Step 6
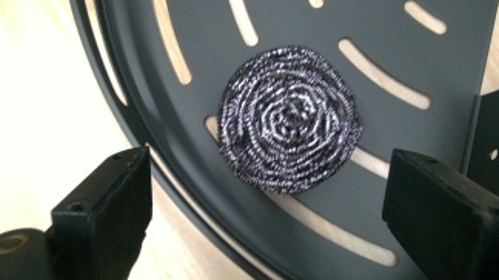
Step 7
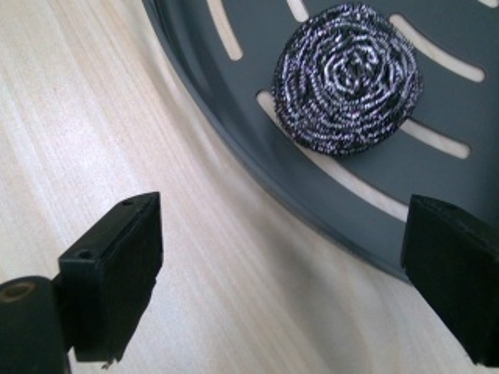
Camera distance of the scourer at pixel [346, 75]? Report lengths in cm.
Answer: 13.2 cm
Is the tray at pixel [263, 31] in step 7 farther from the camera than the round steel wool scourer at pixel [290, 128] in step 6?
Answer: yes
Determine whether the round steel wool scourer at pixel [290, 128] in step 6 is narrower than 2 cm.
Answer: no
